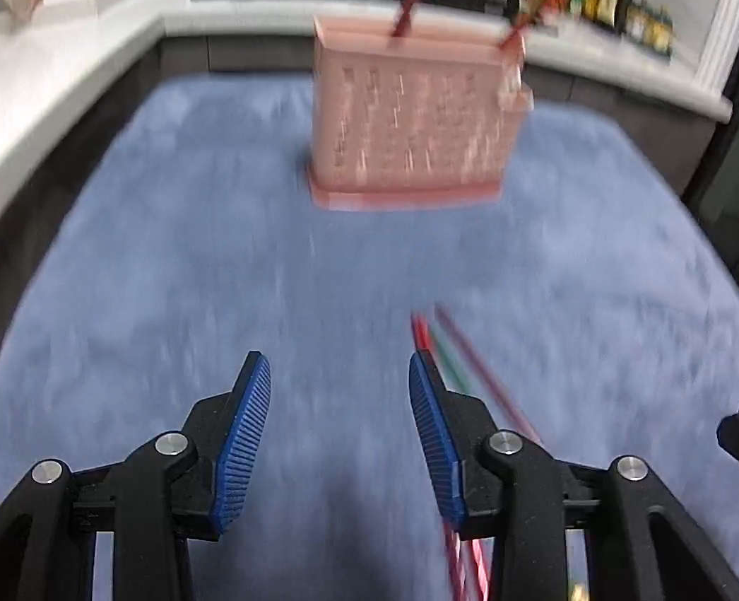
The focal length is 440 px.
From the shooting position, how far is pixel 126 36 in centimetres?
46.4

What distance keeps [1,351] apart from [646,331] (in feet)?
1.660

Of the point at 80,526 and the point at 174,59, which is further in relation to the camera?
the point at 174,59

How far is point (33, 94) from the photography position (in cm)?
33.7

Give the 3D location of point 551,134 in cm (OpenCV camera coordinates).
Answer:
(24.3, -20.9, 50.5)

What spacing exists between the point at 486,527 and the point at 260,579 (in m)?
0.171

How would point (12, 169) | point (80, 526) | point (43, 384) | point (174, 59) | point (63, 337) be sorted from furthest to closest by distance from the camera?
point (174, 59) → point (12, 169) → point (63, 337) → point (43, 384) → point (80, 526)

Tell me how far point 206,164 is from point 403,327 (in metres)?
0.245

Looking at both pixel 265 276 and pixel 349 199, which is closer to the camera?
pixel 265 276

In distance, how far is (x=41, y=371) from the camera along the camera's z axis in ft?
0.749

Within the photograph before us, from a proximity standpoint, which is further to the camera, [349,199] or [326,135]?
[349,199]

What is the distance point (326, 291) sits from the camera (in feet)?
1.002

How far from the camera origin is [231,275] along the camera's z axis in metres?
0.303

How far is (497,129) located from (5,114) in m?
0.501

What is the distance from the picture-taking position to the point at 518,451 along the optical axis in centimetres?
8.0

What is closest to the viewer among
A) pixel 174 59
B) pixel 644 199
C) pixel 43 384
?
pixel 43 384

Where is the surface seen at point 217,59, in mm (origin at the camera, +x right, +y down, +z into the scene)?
(-266, -422, 649)

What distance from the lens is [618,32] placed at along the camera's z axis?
0.871m

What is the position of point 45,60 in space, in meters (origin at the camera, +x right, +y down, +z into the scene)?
(-0.444, -0.316, 0.403)

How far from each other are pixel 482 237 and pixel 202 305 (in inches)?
9.13

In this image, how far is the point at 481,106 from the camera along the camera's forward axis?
1.019ft

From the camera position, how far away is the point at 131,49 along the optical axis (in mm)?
474

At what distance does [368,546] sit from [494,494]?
0.534ft
